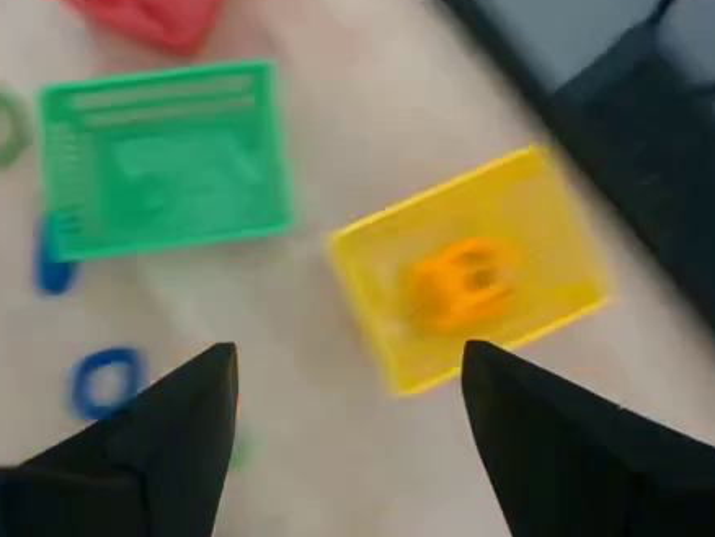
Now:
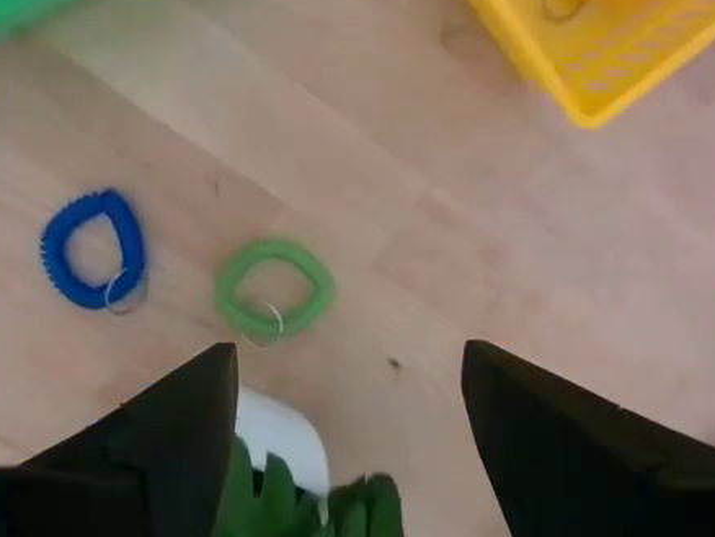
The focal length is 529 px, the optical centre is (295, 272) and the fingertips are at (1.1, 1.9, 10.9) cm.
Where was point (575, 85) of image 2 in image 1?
[407, 372]
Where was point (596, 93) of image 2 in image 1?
[414, 380]
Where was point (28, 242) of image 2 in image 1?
[69, 364]
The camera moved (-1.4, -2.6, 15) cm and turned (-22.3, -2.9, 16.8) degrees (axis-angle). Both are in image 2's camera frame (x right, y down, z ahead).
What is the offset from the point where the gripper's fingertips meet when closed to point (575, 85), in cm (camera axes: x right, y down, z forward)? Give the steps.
Match in image 1: (407, 372)
Lens distortion: small
Corrected for the turn = (407, 372) rotated by (22.3, 2.9, -16.8) degrees = (431, 124)
Parallax in x = 431 − 575 = -144 px
Pixels from centre = 431 − 295 = 136 px
Depth = (focal length × move right − pixels from centre × move ahead) ÷ parallax = (529 × (-1.4) − 136 × 15) ÷ (-144) = (-740.6 − 2040) ÷ (-144) = -2780.6 ÷ (-144) = 19.3 cm
Right of the camera = (x − centre x) × depth ÷ focal length = (575 − 295) × 19.3 ÷ 529 = 10.2 cm
Down from the camera = (y − centre y) × depth ÷ focal length = (85 − 272) × 19.3 ÷ 529 = -6.8 cm
From the fingertips = (right, down, depth) − fingertips = (10.2, -6.8, 19.3) − (1.1, 1.9, 10.9) = (9.1, -8.7, 8.4) cm
Between the fingers? no
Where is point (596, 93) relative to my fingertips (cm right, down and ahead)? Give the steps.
Match in image 1: (414, 380)
Lens distortion: small
Corrected for the turn = (414, 380) rotated by (22.3, 2.9, -16.8) degrees = (440, 130)
Parallax in x = 440 − 596 = -156 px
Pixels from centre = 440 − 295 = 145 px
Depth = (focal length × move right − pixels from centre × move ahead) ÷ parallax = (529 × (-1.4) − 145 × 15) ÷ (-156) = (-740.6 − 2175) ÷ (-156) = -2915.6 ÷ (-156) = 18.7 cm
Right of the camera ≈ 10.8 cm
Down from the camera ≈ -6.4 cm
From the fingertips = (right, down, depth) − fingertips = (10.8, -6.4, 18.7) − (1.1, 1.9, 10.9) = (9.7, -8.3, 7.8) cm
Between the fingers? no
